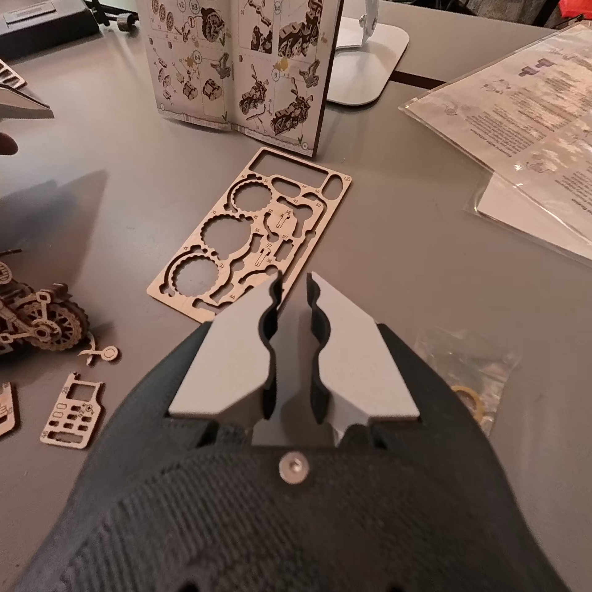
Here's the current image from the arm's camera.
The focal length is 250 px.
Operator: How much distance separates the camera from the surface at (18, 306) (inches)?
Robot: Approximately 5.6 inches
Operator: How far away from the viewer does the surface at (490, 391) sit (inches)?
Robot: Approximately 5.7 inches
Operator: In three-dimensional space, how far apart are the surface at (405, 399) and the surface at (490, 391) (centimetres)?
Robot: Approximately 11.8 centimetres
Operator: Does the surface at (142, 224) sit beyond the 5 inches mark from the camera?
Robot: Yes
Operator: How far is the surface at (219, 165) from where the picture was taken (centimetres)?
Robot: Approximately 22.7 centimetres
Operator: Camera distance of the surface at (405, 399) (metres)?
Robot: Approximately 0.067 metres
